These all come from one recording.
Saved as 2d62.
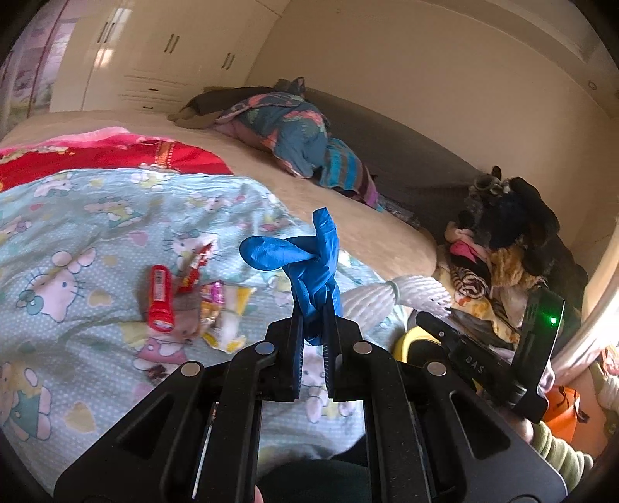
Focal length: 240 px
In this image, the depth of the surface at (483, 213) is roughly 0.952 m.
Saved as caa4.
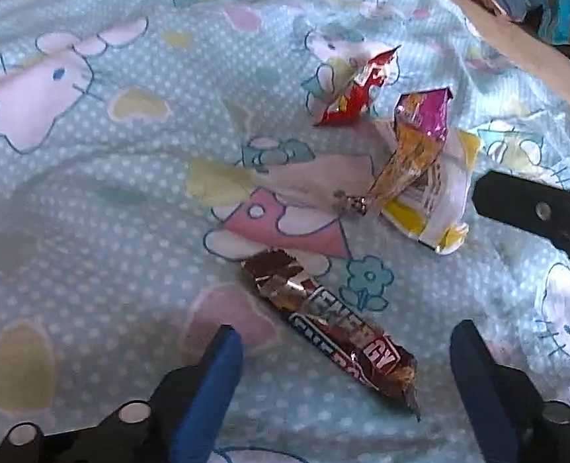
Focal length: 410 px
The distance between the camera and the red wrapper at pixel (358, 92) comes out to 0.263 m.
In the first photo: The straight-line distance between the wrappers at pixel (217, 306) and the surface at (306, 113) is 1.156 m.
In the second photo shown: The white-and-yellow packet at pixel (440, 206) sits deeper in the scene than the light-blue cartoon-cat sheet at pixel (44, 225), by 0.035 m.
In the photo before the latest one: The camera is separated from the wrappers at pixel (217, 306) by 0.246 m.
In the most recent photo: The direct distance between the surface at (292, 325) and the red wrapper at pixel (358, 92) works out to 0.185 m.
